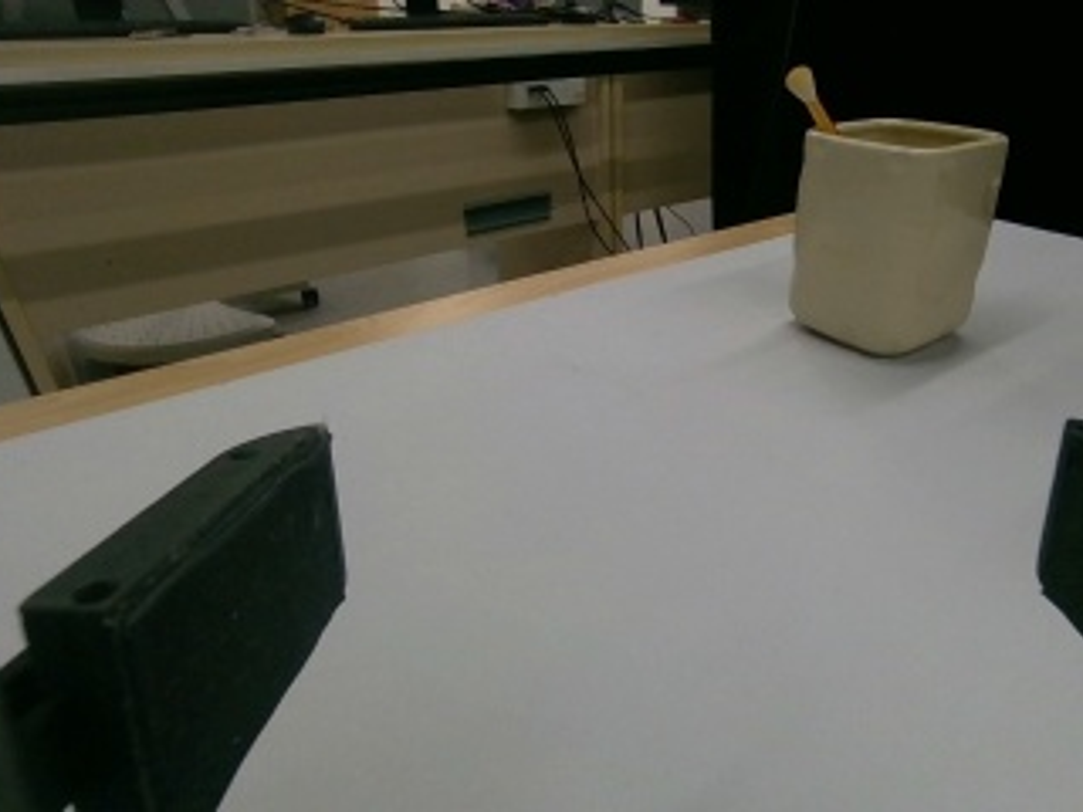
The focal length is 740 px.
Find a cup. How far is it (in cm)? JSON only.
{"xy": [898, 187], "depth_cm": 34.2}
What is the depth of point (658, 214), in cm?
180.9
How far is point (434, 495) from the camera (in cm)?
28.7
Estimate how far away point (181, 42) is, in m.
1.085
